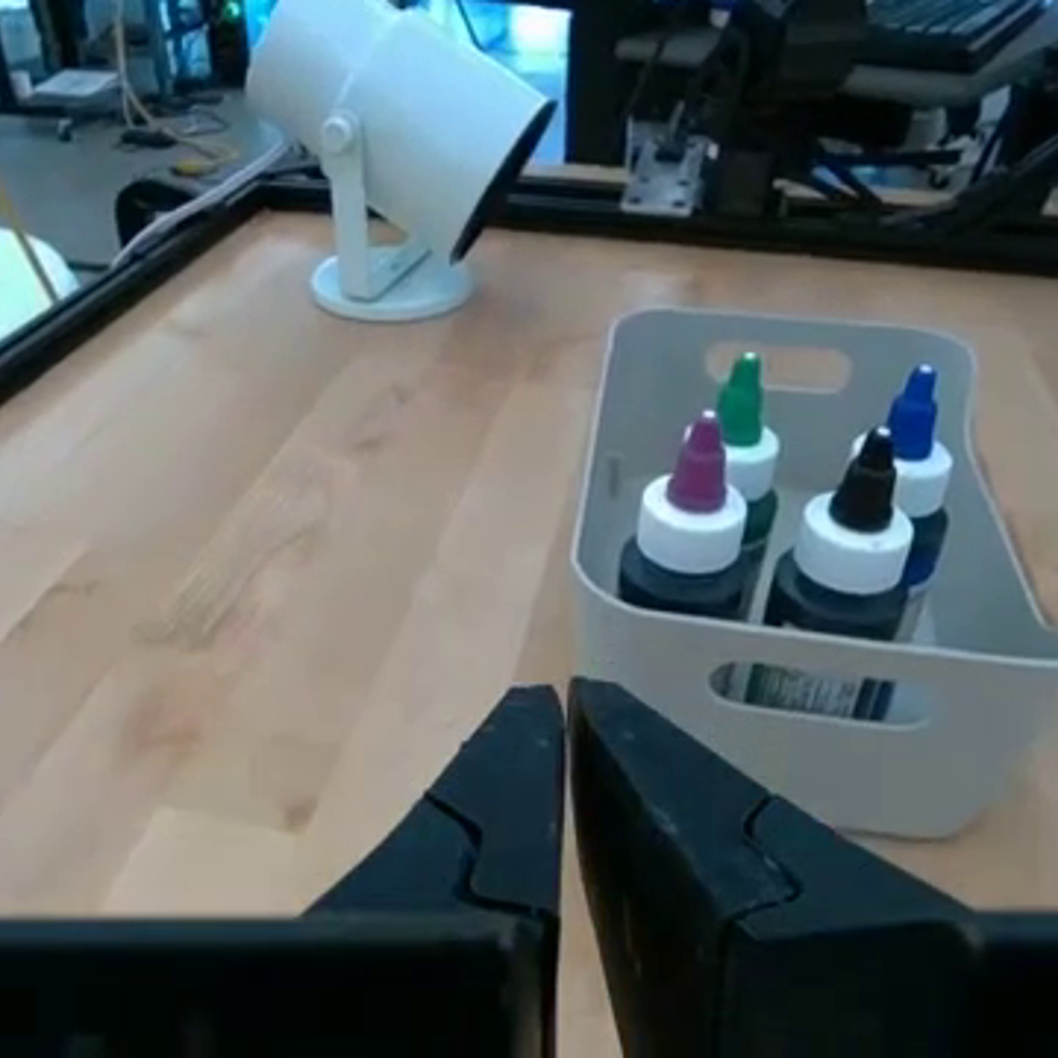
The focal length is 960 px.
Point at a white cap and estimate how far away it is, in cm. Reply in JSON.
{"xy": [853, 559], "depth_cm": 24.2}
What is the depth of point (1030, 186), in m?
0.638
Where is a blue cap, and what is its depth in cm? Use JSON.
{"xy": [912, 409], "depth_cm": 26.4}
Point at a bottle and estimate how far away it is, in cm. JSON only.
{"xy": [677, 577], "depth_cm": 25.2}
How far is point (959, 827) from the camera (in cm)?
27.9
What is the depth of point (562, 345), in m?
0.561
